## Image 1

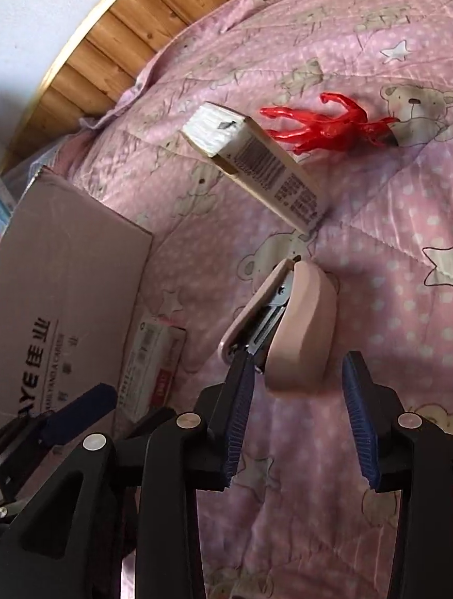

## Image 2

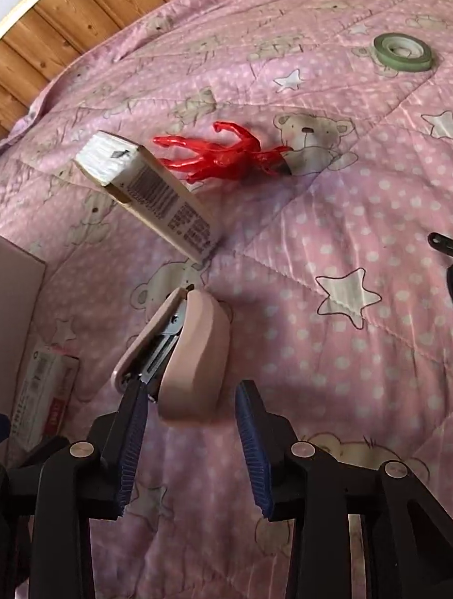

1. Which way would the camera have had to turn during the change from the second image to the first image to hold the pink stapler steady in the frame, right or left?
Right.
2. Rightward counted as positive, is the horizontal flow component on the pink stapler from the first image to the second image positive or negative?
Negative.
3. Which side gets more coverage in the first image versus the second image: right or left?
Left.
